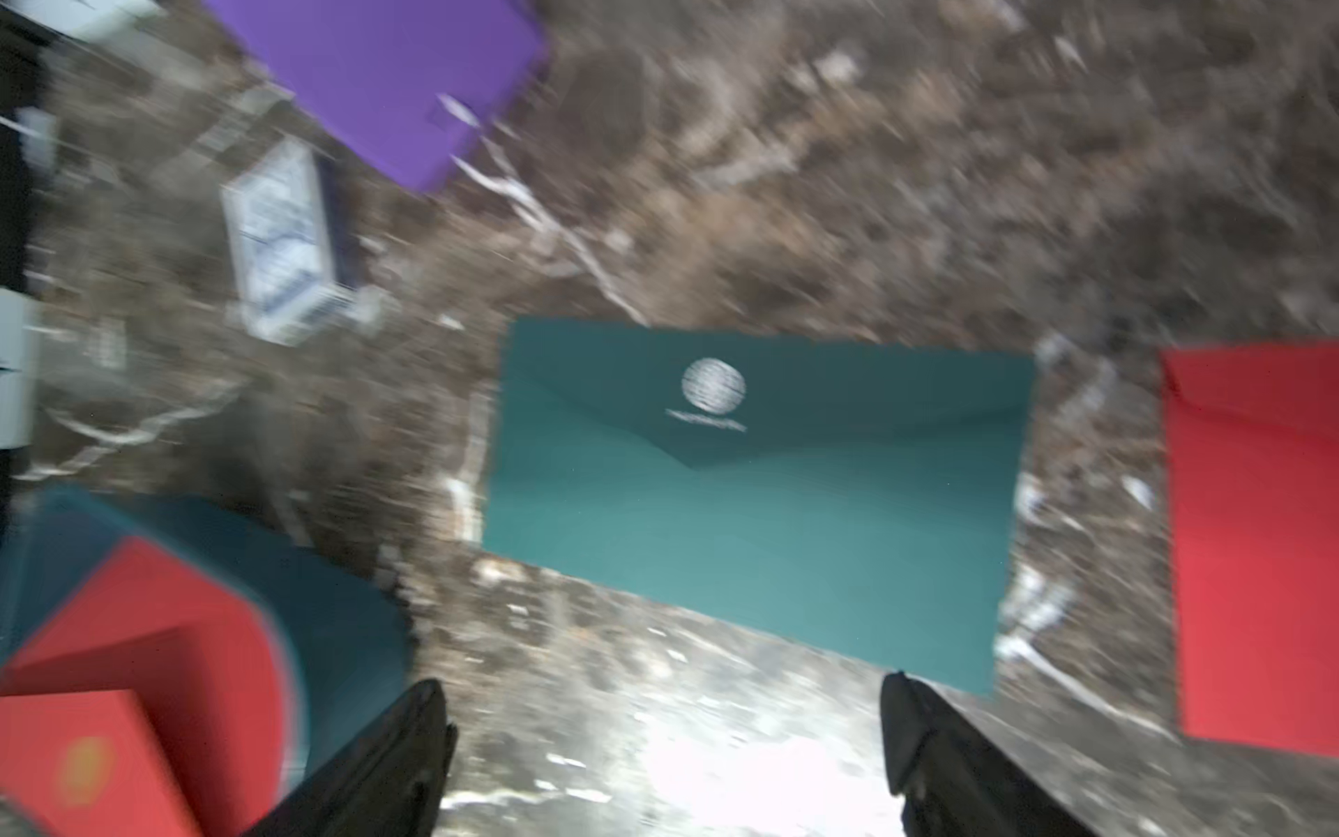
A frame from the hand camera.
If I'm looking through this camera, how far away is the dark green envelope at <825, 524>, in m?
The camera sees the dark green envelope at <825, 524> at a depth of 0.182 m.
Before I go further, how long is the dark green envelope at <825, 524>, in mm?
At its longest, the dark green envelope at <825, 524> measures roughly 218 mm.
